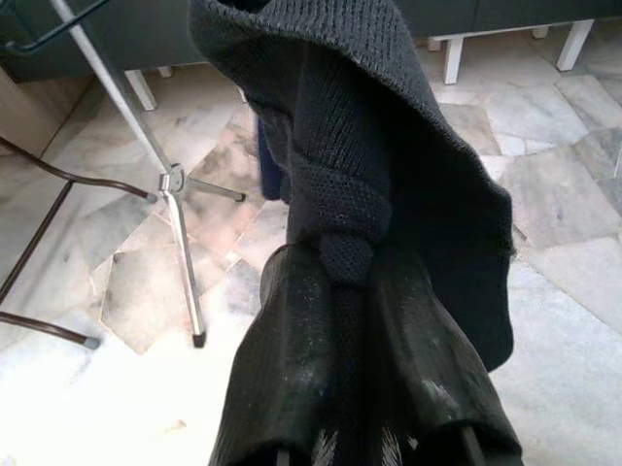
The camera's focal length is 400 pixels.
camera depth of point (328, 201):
8 centimetres
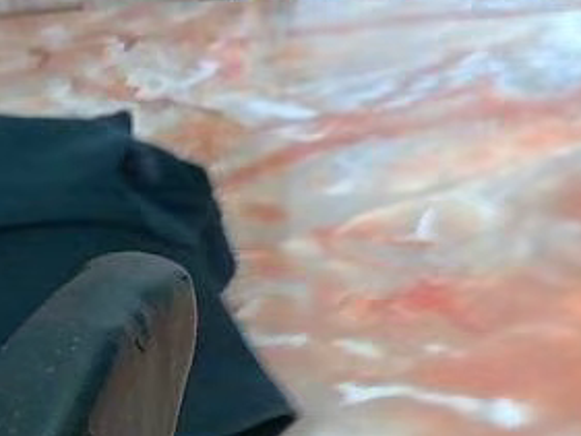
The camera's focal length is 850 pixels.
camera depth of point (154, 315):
9 centimetres
